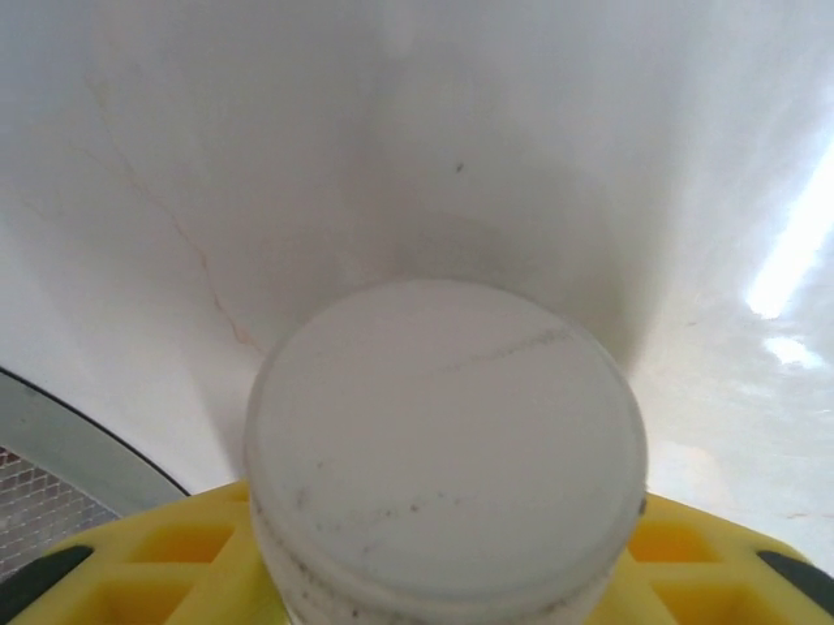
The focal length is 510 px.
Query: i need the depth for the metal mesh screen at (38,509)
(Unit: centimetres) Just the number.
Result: 14.1
